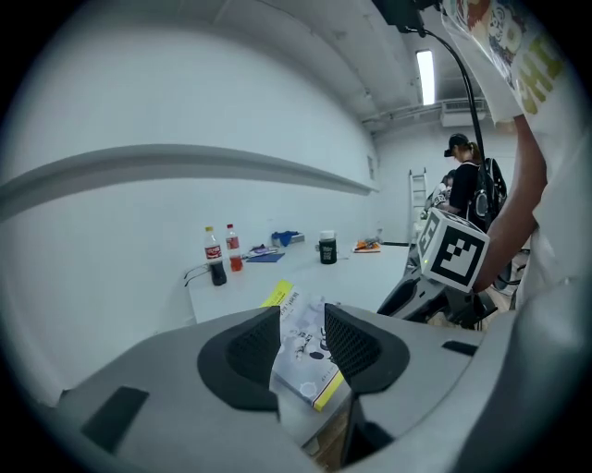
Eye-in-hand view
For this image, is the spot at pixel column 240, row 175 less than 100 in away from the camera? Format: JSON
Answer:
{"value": true}
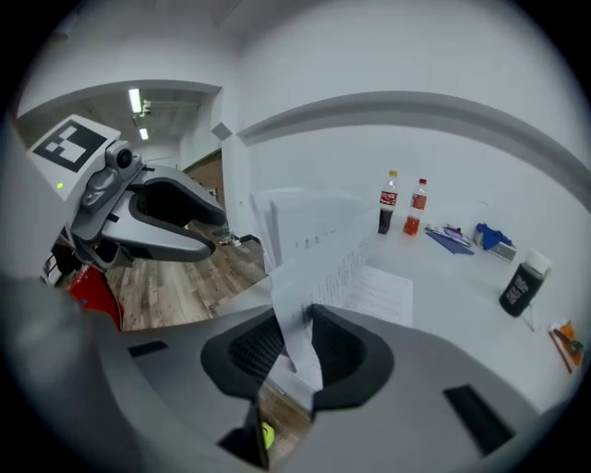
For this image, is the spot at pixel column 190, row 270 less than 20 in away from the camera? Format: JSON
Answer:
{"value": false}
